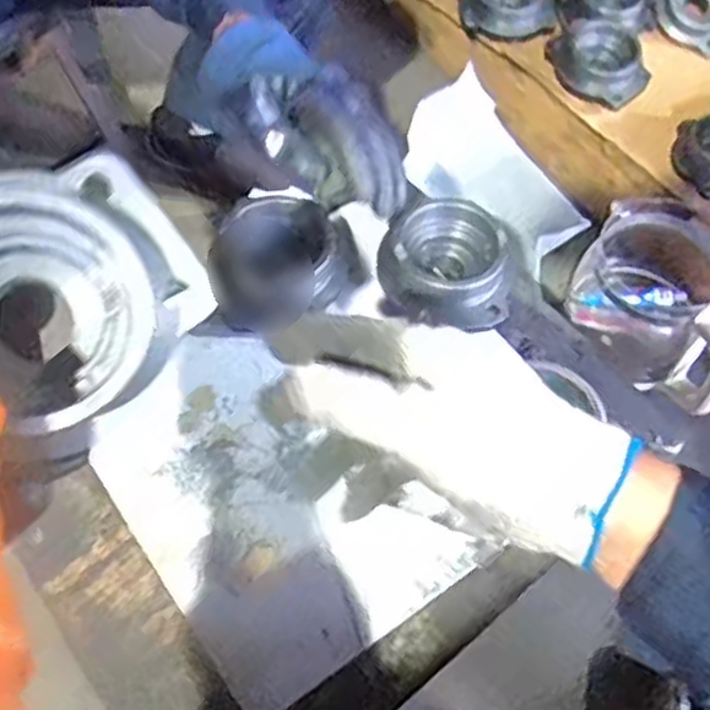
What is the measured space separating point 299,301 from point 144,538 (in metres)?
0.209

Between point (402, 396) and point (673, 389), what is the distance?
68.0 cm

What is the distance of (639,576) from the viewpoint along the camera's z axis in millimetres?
296

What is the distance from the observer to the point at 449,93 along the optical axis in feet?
3.470

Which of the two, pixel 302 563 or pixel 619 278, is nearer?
pixel 302 563

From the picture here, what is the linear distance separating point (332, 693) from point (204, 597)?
0.100m

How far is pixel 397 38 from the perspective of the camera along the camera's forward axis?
4.120 feet

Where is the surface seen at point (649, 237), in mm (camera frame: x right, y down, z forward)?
(321, -128, 906)

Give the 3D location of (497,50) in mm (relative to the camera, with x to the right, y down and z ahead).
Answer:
(185, -396, 1090)

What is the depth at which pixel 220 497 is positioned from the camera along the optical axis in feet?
1.869

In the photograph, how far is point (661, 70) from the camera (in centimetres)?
111.1

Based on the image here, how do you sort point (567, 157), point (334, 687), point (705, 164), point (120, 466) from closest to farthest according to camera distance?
1. point (334, 687)
2. point (120, 466)
3. point (705, 164)
4. point (567, 157)

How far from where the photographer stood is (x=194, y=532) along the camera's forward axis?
0.558 meters

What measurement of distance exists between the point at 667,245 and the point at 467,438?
699 millimetres

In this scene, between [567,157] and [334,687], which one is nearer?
[334,687]

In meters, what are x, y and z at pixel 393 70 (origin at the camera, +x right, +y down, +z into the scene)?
(0.058, -0.431, 1.274)

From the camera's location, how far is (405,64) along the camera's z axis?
4.150ft

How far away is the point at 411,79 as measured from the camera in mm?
1272

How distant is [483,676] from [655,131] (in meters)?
0.650

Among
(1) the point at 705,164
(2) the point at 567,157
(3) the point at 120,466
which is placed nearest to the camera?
(3) the point at 120,466

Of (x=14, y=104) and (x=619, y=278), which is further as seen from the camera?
(x=14, y=104)

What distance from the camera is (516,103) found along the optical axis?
1098 millimetres

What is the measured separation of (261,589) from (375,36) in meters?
0.958
